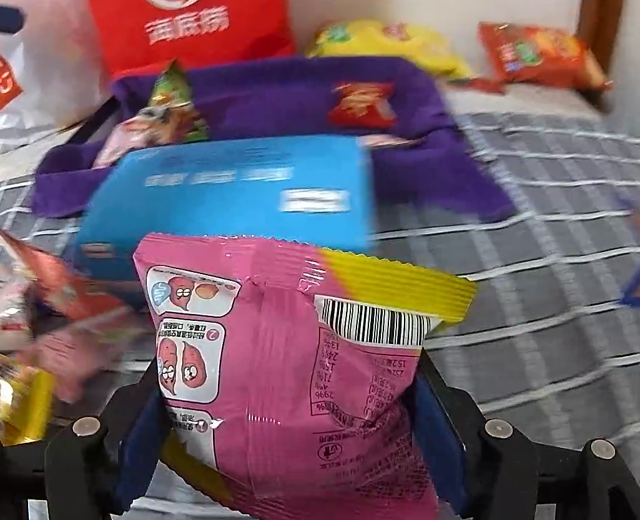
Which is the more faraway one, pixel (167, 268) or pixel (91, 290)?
Pixel (91, 290).
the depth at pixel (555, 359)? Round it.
17 cm.
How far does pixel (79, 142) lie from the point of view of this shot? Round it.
31 cm.
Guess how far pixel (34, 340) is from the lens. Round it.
19 cm.
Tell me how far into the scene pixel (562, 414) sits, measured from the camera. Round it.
15 cm.
